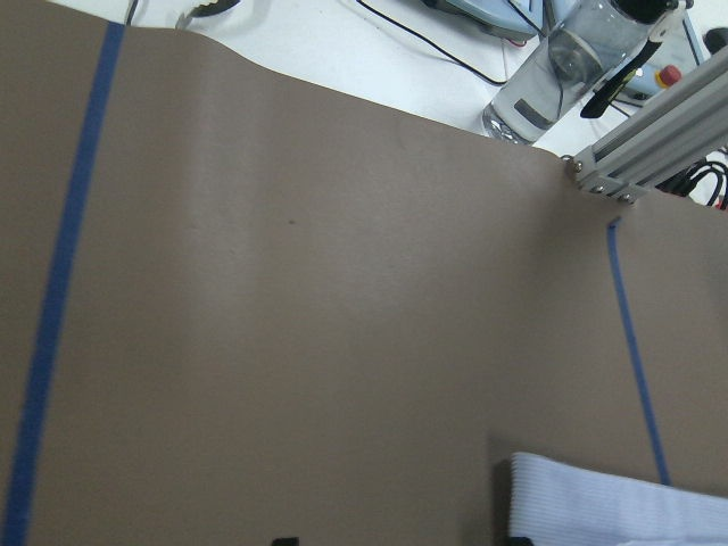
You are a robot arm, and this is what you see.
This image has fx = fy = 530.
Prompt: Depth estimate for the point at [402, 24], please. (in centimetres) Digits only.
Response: 61.1

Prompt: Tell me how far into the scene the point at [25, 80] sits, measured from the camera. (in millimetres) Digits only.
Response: 300

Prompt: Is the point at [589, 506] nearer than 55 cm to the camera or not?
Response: yes

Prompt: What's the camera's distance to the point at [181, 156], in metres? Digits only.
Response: 0.321

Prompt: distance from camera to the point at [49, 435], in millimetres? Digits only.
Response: 242

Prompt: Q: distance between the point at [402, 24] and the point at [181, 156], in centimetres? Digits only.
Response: 39.5

